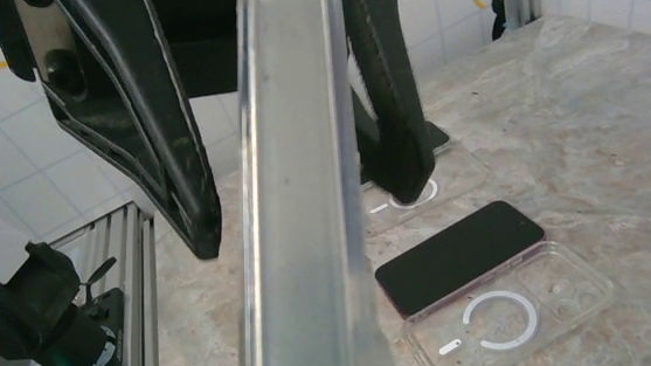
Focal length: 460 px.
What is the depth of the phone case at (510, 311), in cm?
37.3
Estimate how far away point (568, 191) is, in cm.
43.5
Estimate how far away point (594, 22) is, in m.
0.657
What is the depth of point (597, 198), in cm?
41.7
